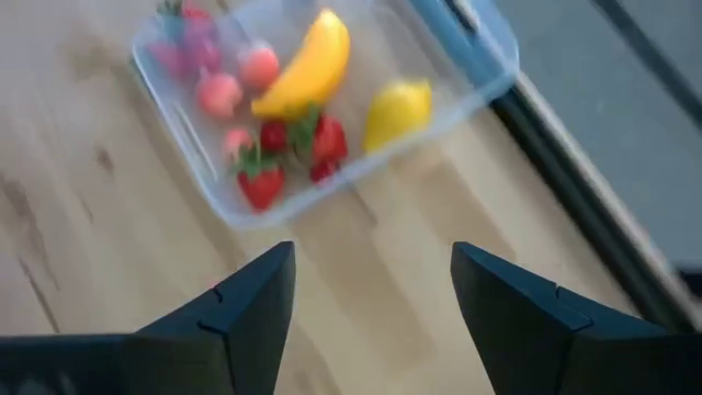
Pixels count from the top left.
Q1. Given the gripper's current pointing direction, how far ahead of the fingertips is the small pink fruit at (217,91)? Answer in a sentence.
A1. The small pink fruit at (217,91) is 162 mm ahead.

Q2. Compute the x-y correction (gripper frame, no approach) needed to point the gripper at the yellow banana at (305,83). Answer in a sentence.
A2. To center the yellow banana at (305,83) on the tool axis, the gripper moves 43 mm left and 42 mm up.

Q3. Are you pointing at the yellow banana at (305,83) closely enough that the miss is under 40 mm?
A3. no

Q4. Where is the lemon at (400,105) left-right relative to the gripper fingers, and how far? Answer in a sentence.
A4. My estimate is 22 mm right.

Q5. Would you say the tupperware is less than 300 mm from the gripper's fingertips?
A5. yes

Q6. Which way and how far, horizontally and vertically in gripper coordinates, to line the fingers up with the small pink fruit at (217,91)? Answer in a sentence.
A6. In the gripper frame, pointing the fingers straight at the small pink fruit at (217,91) calls for a shift of 104 mm left and 38 mm up.

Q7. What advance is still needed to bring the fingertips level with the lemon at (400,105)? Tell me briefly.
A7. 150 mm from the fingertips.

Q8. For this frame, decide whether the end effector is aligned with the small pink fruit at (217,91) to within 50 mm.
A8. no

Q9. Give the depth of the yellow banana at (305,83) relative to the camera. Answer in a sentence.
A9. It's roughly 248 mm from the lens.

